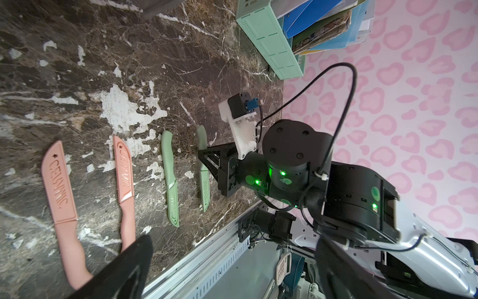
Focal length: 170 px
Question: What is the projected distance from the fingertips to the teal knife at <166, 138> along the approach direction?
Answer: 19.3 cm

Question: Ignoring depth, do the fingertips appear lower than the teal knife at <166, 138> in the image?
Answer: Yes

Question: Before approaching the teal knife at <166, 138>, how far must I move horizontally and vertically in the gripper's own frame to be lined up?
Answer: Left by 11.0 cm, then down by 2.3 cm

